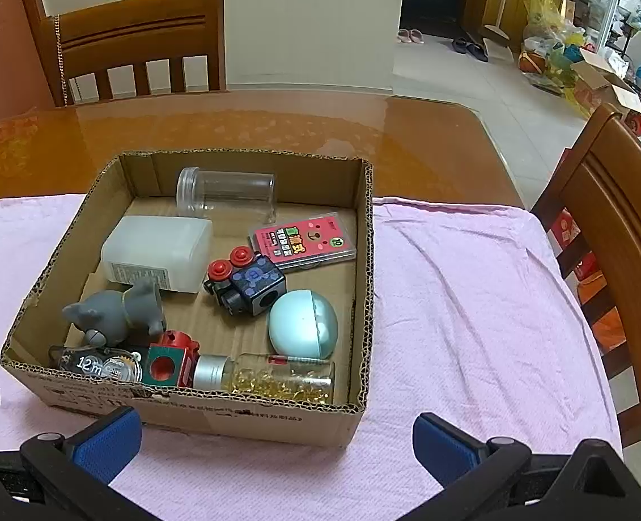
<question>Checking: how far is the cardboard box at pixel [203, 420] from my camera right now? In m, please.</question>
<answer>roughly 0.253 m</answer>
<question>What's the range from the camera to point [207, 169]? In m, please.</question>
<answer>roughly 0.399 m</answer>
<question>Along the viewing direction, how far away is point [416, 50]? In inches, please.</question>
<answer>roughly 110.5 in</answer>
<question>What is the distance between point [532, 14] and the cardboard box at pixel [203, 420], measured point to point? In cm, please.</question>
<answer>roughly 389.0 cm</answer>
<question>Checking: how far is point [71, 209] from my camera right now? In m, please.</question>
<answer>roughly 0.431 m</answer>
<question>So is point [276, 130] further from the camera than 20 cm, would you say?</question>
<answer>yes</answer>
